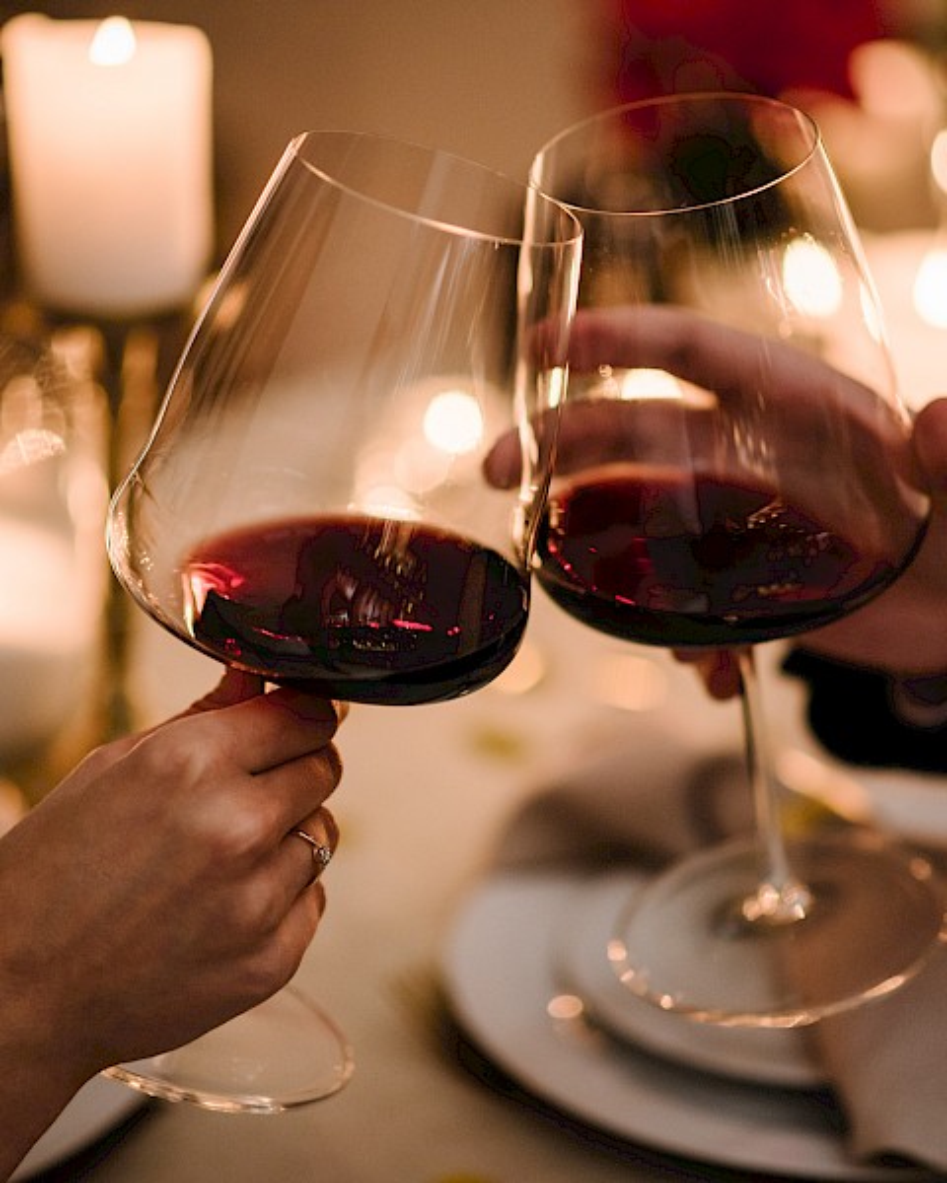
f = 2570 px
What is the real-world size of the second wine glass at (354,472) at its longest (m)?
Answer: 0.246
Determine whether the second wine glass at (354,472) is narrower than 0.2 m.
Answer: Yes
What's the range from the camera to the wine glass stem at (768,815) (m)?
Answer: 0.773
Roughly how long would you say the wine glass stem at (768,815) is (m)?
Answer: 0.083
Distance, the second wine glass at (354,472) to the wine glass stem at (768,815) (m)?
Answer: 0.184
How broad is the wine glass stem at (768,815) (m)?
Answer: 0.007
